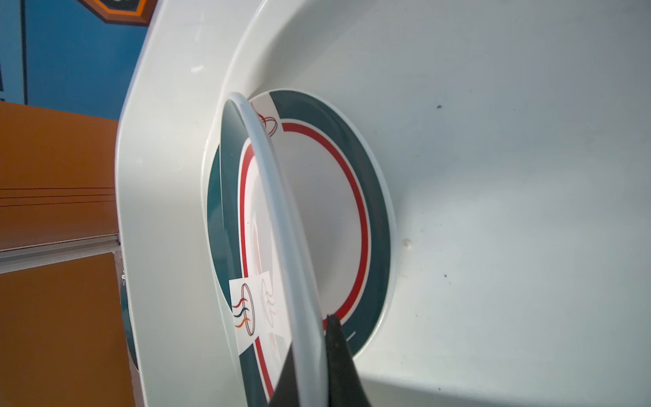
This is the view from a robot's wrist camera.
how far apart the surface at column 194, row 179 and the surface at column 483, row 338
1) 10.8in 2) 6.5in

1) 10.8in

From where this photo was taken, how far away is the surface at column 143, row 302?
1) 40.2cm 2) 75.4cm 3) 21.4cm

3) 21.4cm

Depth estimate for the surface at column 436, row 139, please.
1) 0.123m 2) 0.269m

1) 0.123m

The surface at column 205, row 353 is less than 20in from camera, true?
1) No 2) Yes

2) Yes

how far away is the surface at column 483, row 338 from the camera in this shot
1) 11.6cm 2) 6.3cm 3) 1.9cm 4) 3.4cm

1) 11.6cm

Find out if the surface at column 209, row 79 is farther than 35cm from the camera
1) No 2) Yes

1) No

